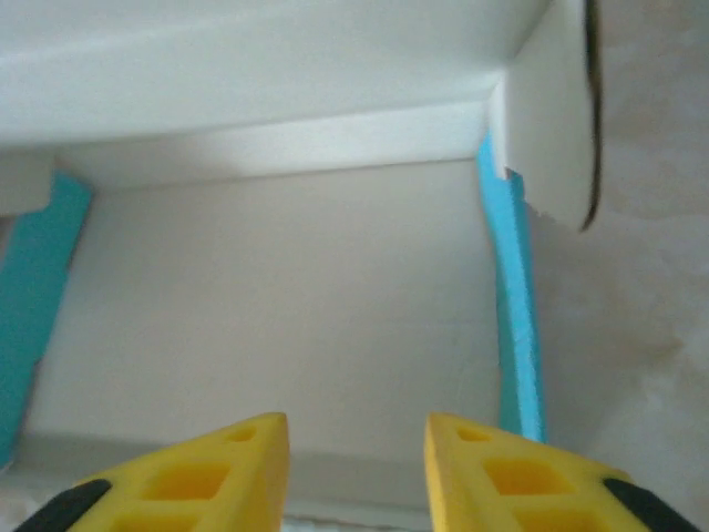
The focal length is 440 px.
Query: Distance of the surface at <479, 190> from the lens?
A: 3.0 in B: 4.5 in C: 2.0 in D: 6.7 in
Result: D
Query: Could you estimate how far the surface at <653, 474> is from the camera?
A: 7.0 in B: 10.1 in C: 14.4 in D: 4.9 in
Result: D
Query: Between the surface at <401, 364> and the surface at <479, 190>, how far is it?
A: 1.7 in B: 2.9 in C: 0.6 in D: 1.0 in
Result: B
Query: Q: distance between the surface at <234, 296> and the surface at <419, 296>?
A: 3.0 in B: 6.4 in C: 1.4 in D: 0.7 in
Result: A
Query: So how far away from us is the surface at <419, 296> in this picture?
A: 6.3 in B: 12.1 in
Result: A
Query: What's the distance from my viewpoint to the surface at <37, 277>?
A: 7.7 in B: 4.7 in
Result: A
Query: please estimate depth for the surface at <211, 356>
A: 6.8 in B: 4.1 in
Result: A
